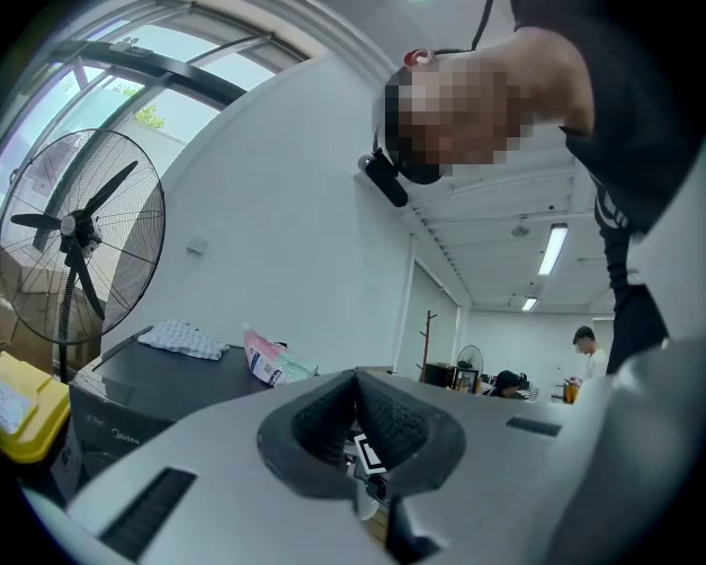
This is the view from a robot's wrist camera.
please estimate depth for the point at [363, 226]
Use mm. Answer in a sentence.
From the lens, the point at [363, 226] is about 1715 millimetres away.

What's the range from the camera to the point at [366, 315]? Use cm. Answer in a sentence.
The camera sees the point at [366, 315] at a depth of 171.3 centimetres.

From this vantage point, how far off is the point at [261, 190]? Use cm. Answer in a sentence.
The camera sees the point at [261, 190] at a depth of 103.2 centimetres.

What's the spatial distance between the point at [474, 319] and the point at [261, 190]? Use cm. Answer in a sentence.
The vector from the point at [474, 319] to the point at [261, 190] has a length of 608.9 centimetres.

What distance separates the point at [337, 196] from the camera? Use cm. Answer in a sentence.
The point at [337, 196] has a depth from the camera of 148.8 centimetres.

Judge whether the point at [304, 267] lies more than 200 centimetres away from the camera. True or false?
false

